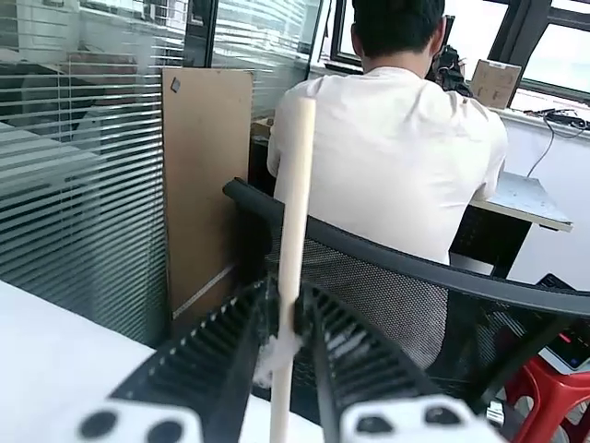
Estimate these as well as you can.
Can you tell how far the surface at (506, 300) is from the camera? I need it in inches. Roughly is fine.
Roughly 18 in.
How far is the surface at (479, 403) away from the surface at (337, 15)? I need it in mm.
Roughly 1624 mm.
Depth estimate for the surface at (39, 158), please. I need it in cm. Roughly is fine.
Roughly 79 cm.
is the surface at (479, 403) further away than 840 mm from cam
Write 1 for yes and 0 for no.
0
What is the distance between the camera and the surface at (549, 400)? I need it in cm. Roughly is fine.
Roughly 105 cm.
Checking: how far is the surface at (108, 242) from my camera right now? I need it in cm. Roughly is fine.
Roughly 98 cm.
